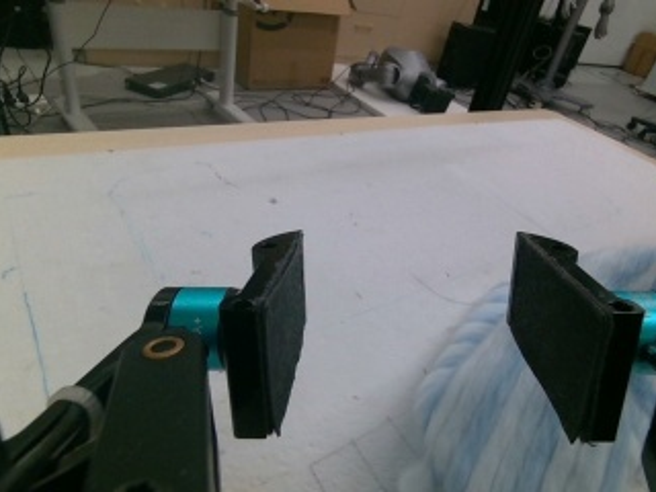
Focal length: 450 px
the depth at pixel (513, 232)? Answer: 33.5 centimetres.
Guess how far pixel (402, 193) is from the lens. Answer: 35.5 centimetres.
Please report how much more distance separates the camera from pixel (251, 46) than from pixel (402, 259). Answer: 191.5 centimetres.
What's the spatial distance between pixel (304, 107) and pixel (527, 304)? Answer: 227.8 centimetres.
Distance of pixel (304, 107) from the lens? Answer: 225.4 centimetres.
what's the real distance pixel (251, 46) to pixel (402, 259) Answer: 219.2 centimetres.
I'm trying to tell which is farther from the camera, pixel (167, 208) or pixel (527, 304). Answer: Pixel (167, 208).
